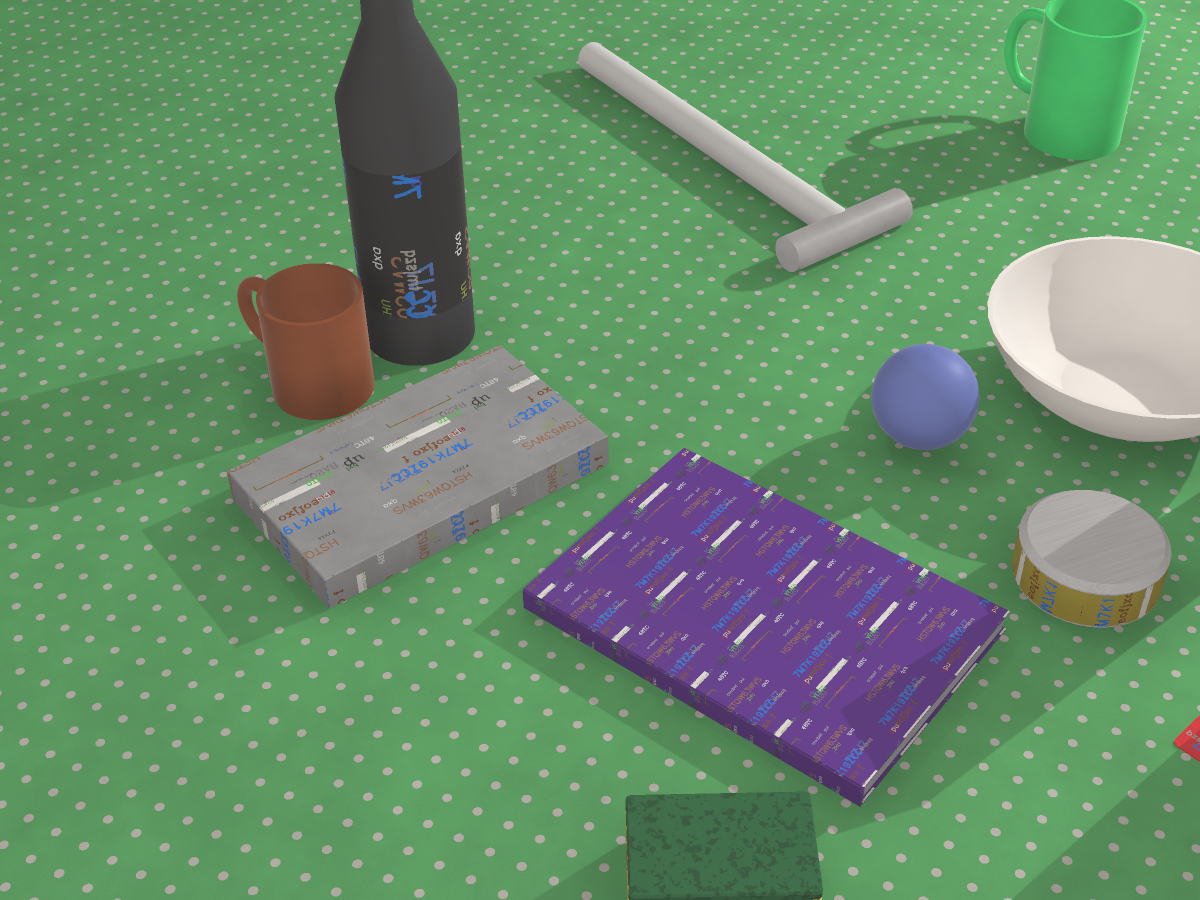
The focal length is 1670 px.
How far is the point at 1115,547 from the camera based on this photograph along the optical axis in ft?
3.10

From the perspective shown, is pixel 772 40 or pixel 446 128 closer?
pixel 446 128

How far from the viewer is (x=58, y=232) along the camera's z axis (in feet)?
4.13

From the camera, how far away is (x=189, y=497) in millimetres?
1037

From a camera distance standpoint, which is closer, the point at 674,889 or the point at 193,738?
the point at 674,889

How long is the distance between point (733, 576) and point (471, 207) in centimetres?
44.7

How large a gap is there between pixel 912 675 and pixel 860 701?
35 mm

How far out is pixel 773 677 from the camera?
90.2 cm

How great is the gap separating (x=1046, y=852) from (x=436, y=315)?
520 mm

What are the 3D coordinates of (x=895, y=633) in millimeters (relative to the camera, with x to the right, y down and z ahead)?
(164, 102, 925)

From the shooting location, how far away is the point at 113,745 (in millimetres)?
892

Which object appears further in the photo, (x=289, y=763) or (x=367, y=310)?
(x=367, y=310)

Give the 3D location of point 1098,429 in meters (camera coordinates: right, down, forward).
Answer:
(0.308, -0.013, 1.031)

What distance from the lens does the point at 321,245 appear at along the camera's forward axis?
48.92 inches

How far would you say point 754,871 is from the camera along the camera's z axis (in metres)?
0.79

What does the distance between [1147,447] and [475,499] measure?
0.43m

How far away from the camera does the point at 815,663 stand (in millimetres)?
909
